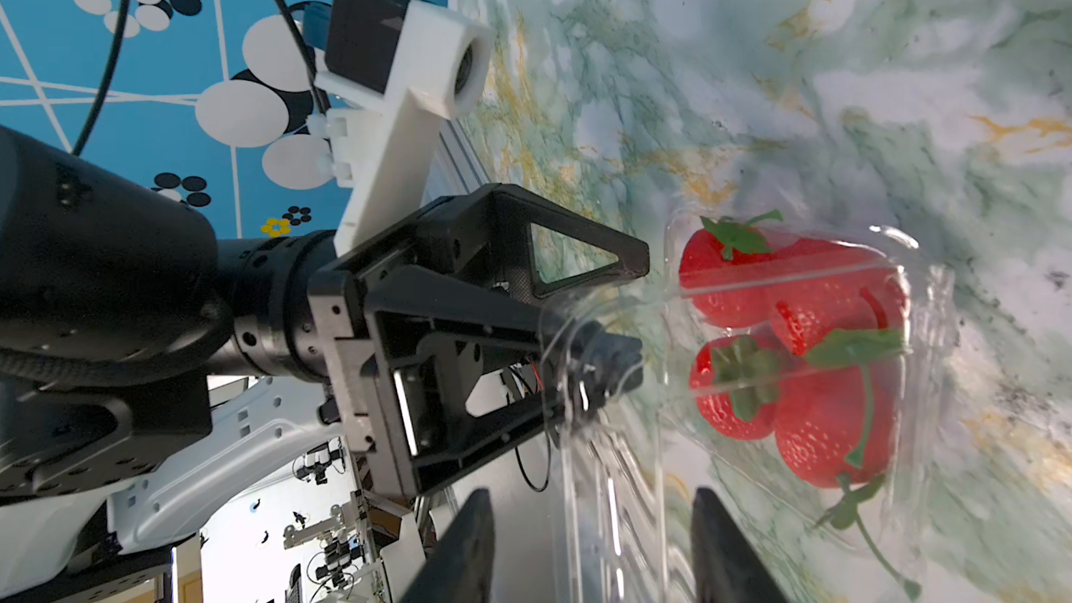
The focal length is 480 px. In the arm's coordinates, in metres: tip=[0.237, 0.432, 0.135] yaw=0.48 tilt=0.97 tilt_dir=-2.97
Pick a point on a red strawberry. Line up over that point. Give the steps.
Red strawberry: at (820, 410)
Where the gripper would land: (824, 380)
Offset right in the image ≈ 0.001 m
Offset up in the image ≈ -0.009 m
Image right, in the arm's axes = (cos(yaw), sin(yaw)) = (cos(0.48), sin(0.48)) = (0.887, 0.462)
Image up, in the arm's axes = (-sin(yaw), cos(yaw)) = (-0.462, 0.887)
Move = offset right × image right + offset up × image up = 0.001 × (0.887, 0.462) + (-0.009) × (-0.462, 0.887) = (0.005, -0.008) m
New position = tip + move = (0.237, 0.432) + (0.005, -0.008) = (0.242, 0.424) m
Length of the move = √(0.005² + (-0.008)²) = 0.009 m
Already lined up (within 0.02 m)? 0.009 < 0.02, so yes
